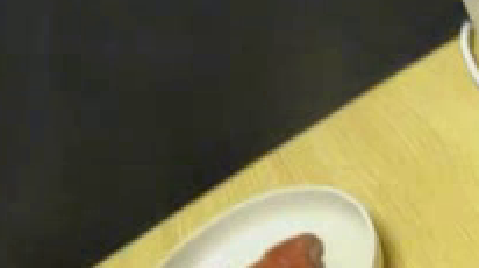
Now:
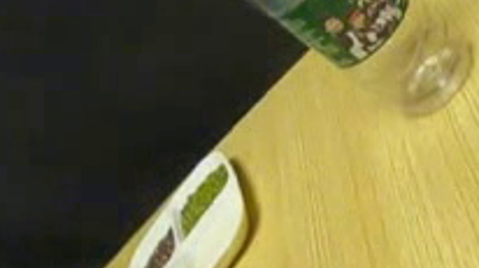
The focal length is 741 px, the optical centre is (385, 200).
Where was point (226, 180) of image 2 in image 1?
out of view
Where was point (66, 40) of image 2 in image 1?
out of view
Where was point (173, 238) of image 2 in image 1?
out of view
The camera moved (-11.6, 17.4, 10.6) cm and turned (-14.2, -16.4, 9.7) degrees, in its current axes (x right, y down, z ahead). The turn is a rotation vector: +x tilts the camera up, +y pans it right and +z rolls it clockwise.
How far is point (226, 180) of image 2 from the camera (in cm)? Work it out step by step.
In image 1: out of view, so can't triangulate
Depth ≈ 60.7 cm
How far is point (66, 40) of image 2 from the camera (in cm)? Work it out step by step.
In image 1: out of view, so can't triangulate
Depth ≈ 61.8 cm
